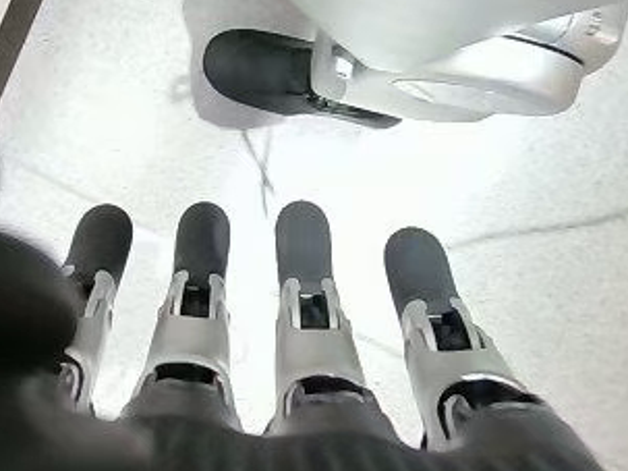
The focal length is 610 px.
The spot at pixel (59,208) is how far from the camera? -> 533 millimeters.
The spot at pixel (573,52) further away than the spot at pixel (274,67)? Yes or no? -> No.
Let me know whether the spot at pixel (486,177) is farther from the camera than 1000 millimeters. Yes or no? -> No.
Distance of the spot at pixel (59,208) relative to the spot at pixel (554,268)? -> 423 millimeters.
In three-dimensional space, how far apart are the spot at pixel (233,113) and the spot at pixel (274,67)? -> 62 millimeters.
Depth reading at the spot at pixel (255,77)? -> 492 millimeters.
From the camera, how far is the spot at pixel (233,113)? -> 529 millimeters.
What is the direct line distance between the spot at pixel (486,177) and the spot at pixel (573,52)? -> 301 millimeters.
